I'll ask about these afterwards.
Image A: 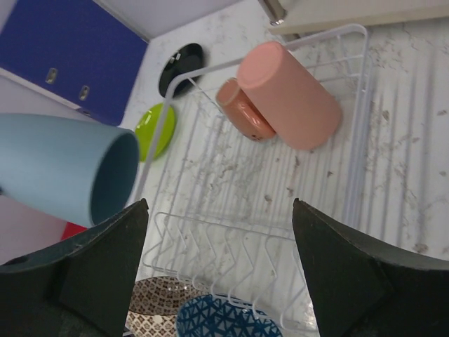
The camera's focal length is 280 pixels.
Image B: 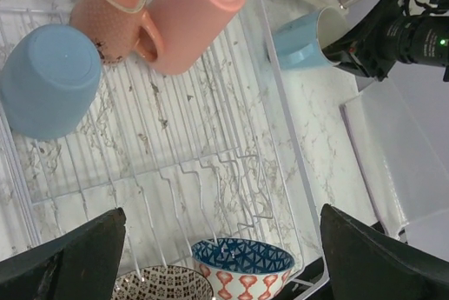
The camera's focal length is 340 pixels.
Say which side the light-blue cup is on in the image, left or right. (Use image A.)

Left

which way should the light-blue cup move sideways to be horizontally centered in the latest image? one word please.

Right

